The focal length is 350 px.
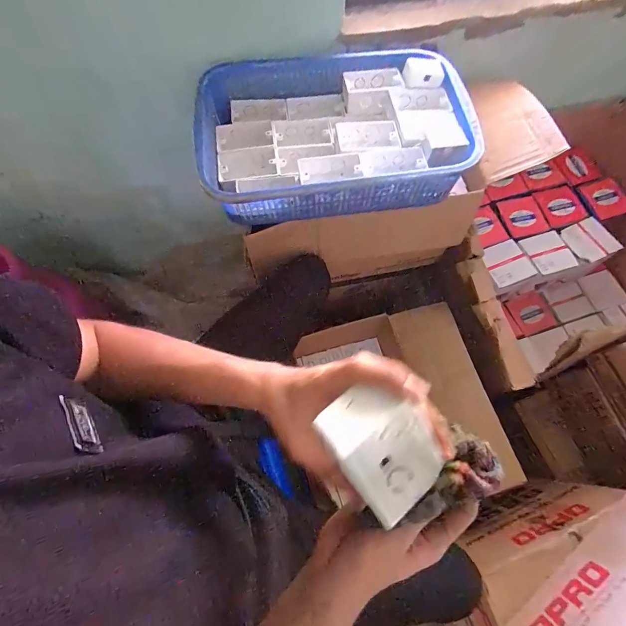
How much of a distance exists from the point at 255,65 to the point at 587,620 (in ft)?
3.332

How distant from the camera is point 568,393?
83.0 centimetres

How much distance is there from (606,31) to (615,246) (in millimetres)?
499

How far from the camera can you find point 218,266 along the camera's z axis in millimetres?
1119

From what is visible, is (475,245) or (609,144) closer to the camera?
(475,245)

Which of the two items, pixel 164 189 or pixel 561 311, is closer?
pixel 164 189

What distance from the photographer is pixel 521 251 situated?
95.5cm

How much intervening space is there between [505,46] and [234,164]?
24.51 inches

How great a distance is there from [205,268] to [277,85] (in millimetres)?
603

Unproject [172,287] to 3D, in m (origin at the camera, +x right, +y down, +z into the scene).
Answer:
(-0.452, -0.081, 1.127)

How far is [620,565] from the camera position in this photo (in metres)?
0.542

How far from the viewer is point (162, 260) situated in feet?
3.562

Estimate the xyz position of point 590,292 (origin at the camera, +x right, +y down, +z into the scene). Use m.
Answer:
(0.863, -0.063, 1.088)

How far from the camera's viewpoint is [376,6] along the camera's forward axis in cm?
68.9

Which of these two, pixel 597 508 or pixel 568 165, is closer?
pixel 597 508

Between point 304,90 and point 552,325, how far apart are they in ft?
3.158

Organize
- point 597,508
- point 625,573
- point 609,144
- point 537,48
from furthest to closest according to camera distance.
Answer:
point 609,144 → point 537,48 → point 597,508 → point 625,573

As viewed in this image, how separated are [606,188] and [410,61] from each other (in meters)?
0.780

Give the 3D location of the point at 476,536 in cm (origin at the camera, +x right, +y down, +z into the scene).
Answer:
(35.1, 48.0, 75.1)

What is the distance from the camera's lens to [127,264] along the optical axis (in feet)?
3.485

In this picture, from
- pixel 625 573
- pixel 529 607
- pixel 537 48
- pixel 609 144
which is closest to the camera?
pixel 625 573

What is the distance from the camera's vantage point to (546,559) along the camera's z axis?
615 millimetres

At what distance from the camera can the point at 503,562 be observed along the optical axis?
630 millimetres
